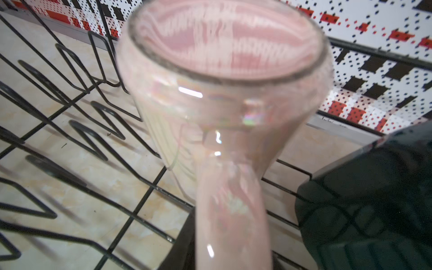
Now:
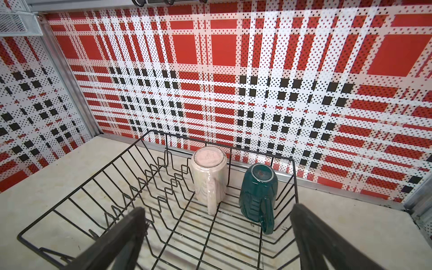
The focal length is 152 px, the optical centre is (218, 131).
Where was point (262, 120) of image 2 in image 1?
out of view
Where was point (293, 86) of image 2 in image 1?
out of view
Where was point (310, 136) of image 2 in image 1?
out of view
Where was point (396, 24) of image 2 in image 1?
out of view
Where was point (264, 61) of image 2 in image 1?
out of view
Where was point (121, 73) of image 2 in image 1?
out of view
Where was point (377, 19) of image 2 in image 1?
out of view
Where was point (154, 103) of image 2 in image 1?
out of view
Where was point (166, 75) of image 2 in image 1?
out of view
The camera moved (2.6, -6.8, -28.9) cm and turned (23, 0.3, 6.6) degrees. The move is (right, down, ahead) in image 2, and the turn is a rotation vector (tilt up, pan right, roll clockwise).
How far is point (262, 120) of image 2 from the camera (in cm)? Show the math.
Same point in image 1: out of view, so can't triangulate
Depth by eye ≈ 47.7 cm
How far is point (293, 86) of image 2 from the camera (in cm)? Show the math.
Same point in image 1: out of view, so can't triangulate
Depth by eye ≈ 39.7 cm
